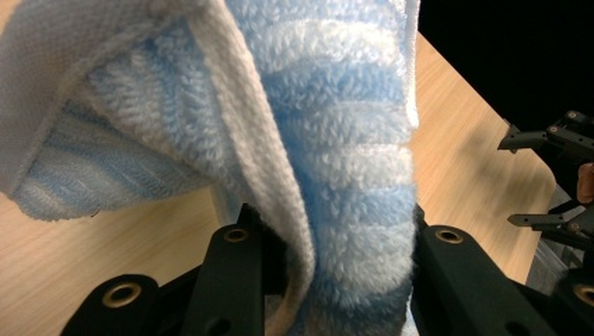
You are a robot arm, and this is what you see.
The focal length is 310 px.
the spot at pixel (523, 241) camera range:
33 cm
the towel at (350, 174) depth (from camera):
6 cm
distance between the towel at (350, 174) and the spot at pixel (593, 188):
37 cm
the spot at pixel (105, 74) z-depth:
7 cm
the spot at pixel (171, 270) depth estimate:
20 cm
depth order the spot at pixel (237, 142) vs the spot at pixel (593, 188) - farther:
the spot at pixel (593, 188)
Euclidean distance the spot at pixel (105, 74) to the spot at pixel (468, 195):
35 cm
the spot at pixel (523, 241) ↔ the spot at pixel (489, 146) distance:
12 cm
